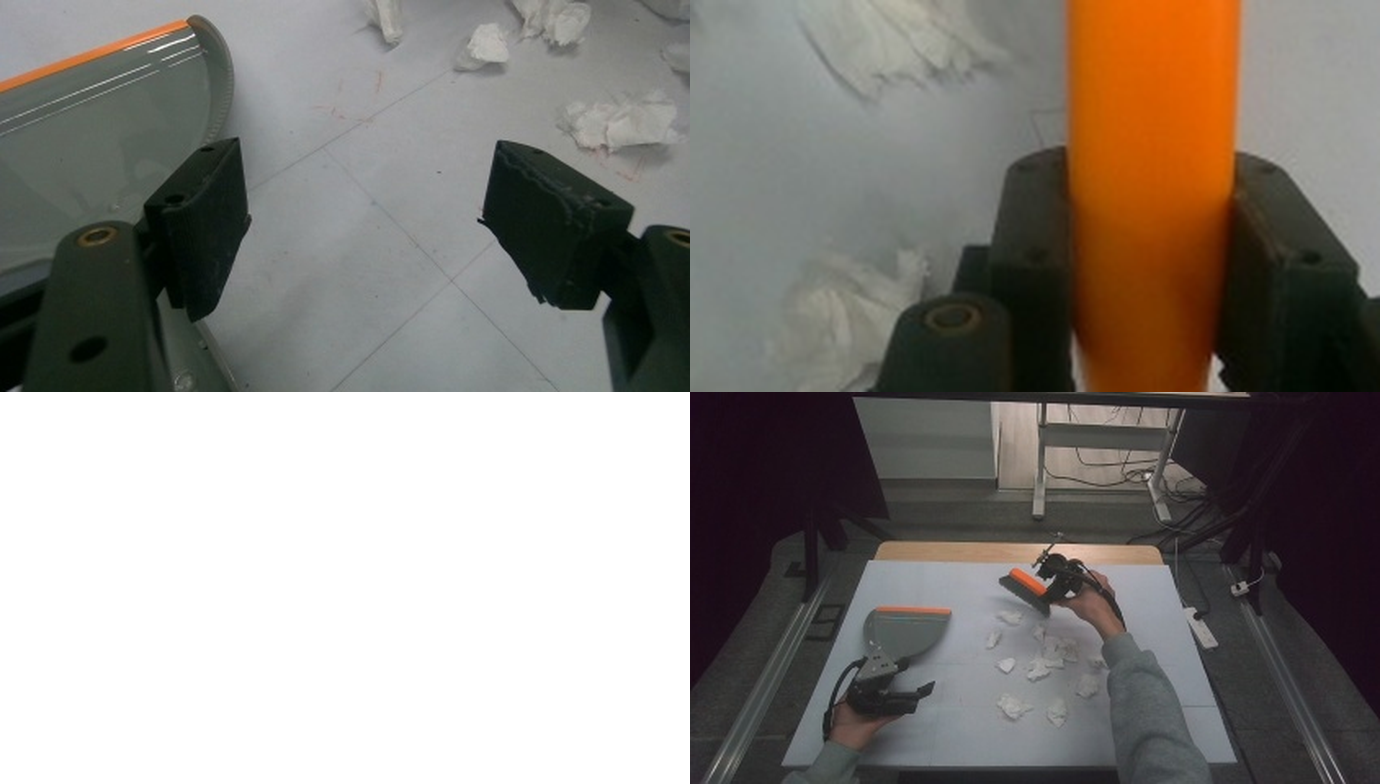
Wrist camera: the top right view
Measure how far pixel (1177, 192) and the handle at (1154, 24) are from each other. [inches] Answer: 0.8 in
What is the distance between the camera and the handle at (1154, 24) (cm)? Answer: 8.2 cm
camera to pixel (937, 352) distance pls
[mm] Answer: 68 mm
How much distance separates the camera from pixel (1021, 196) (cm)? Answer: 9.4 cm
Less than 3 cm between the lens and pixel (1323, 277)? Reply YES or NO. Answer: NO
